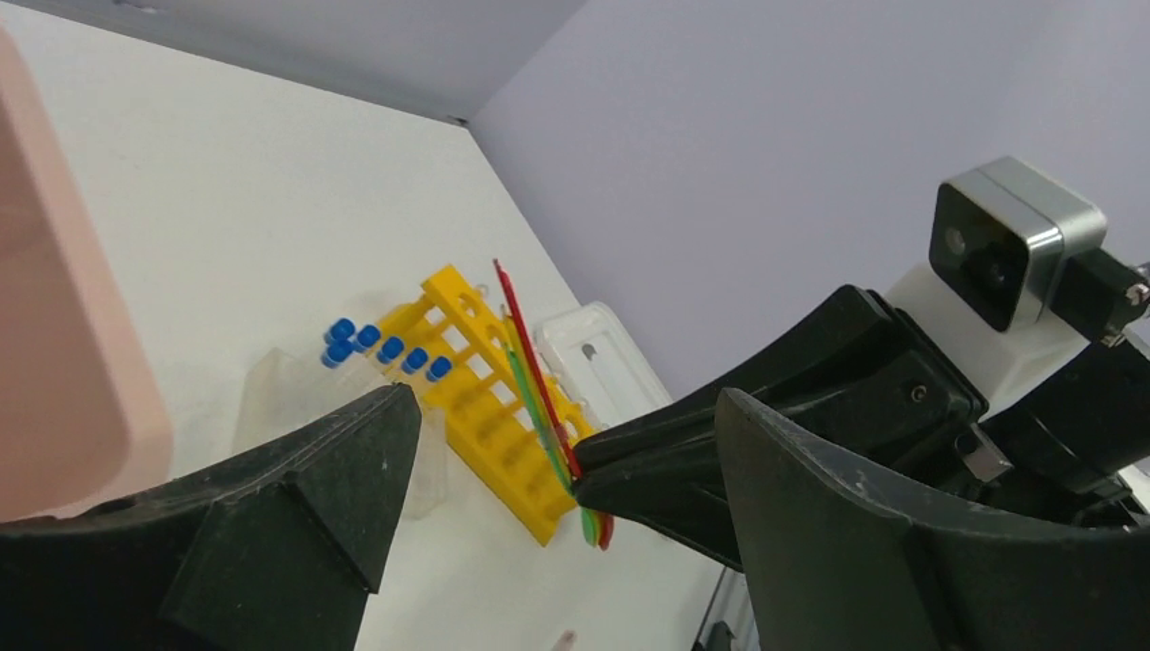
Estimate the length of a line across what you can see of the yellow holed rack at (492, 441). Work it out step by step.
Actual size ≈ 22.1 cm
Edges: (422, 296), (559, 519)
Apparent size = √((559 - 422)² + (519 - 296)²) = 262 px
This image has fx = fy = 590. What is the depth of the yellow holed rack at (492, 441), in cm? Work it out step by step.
Depth = focal length × actual size / apparent size = 590 × 22.1 / 262 = 49.8 cm
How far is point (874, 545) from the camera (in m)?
0.066
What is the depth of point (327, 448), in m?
0.099
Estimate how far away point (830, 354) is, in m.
0.202
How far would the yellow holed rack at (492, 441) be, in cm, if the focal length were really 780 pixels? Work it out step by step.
Depth = focal length × actual size / apparent size = 780 × 22.1 / 262 = 65.8 cm
